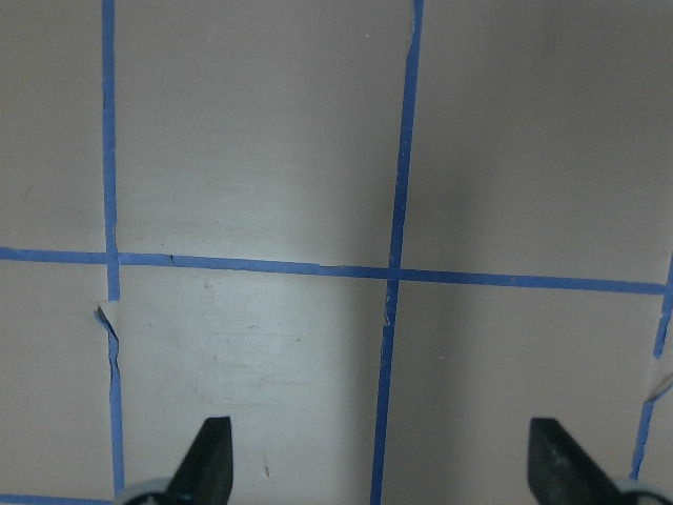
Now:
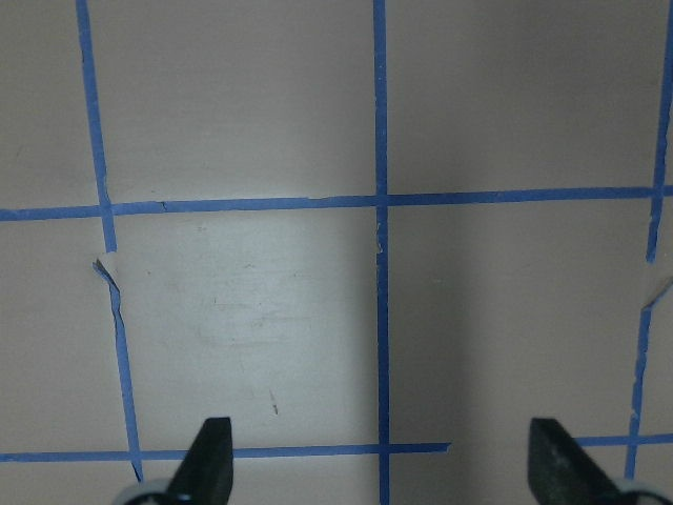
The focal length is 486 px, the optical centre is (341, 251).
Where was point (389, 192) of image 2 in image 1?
[402, 266]
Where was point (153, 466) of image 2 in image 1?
out of view
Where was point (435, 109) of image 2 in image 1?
[456, 189]
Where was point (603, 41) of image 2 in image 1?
[630, 137]
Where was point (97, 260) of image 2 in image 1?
[98, 308]
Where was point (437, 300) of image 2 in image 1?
[441, 377]
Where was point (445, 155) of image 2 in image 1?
[462, 235]
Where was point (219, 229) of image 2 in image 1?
[226, 288]
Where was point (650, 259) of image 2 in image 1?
[657, 354]
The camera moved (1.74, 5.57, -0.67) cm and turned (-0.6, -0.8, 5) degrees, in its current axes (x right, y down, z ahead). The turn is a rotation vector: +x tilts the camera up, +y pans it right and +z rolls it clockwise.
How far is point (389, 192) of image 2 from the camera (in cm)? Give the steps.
In image 1: (402, 266)
Lens distortion: small
Without the rotation = (402, 266) rotated by (0.6, 0.8, -5) degrees = (410, 255)
Shift in y = 255 - 192 = 63 px
Pixels from centre = 255 - 251 = 4 px
Depth = (focal length * move down - pixels from centre * move ahead) / shift = (486 * 5.57 - 4 * (-0.67)) / 63 = (2707.02 - (-2.68)) / 63 = 2709.7 / 63 = 43.0 cm
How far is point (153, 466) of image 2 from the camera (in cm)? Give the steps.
In image 1: out of view, so can't triangulate
Depth ~ 48.0 cm
